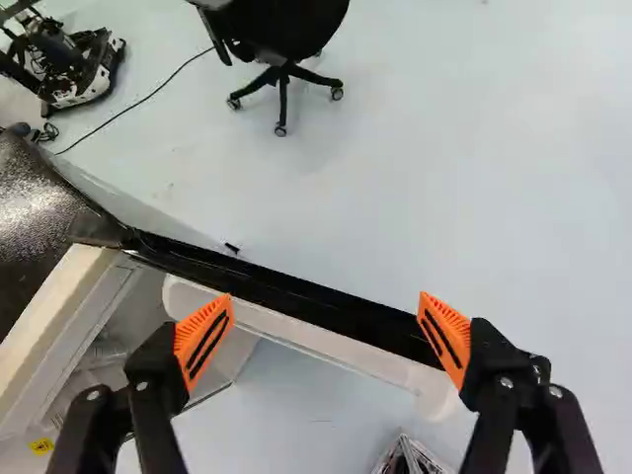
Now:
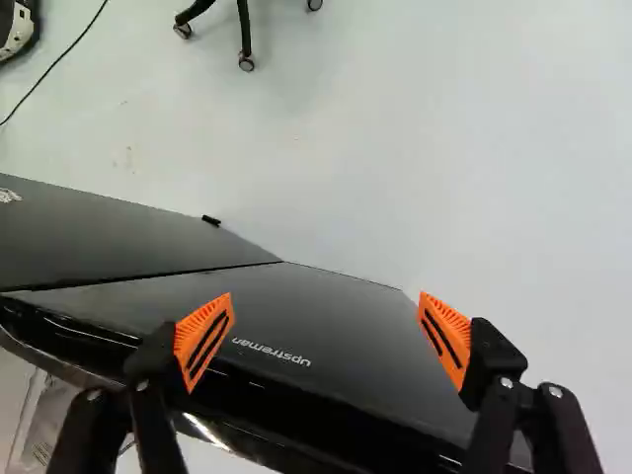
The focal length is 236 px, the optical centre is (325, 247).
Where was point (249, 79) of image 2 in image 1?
[281, 142]
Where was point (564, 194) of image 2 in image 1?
[539, 246]
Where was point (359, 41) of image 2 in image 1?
[370, 123]
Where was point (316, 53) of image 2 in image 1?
[336, 129]
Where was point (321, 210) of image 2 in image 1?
[330, 246]
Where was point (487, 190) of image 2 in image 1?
[473, 239]
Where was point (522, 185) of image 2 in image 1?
[503, 237]
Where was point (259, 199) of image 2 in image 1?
[277, 234]
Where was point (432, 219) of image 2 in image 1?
[426, 261]
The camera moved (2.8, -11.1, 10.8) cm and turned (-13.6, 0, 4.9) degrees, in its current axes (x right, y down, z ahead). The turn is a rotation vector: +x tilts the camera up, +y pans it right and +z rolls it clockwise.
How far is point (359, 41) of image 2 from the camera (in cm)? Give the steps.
Match in image 1: (370, 123)
Lens distortion: small
Corrected for the turn = (370, 123) rotated by (13.6, 0, -4.9) degrees = (363, 35)
Shift in y = 35 − 41 = -6 px, too small to triangulate
Estimated depth ≈ 92.8 cm
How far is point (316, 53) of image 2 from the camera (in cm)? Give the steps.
Match in image 1: (336, 129)
Lens distortion: small
Corrected for the turn = (336, 129) rotated by (13.6, 0, -4.9) degrees = (323, 47)
Shift in x = 323 − 316 = 7 px, too small to triangulate
Estimated depth ≈ 95.7 cm
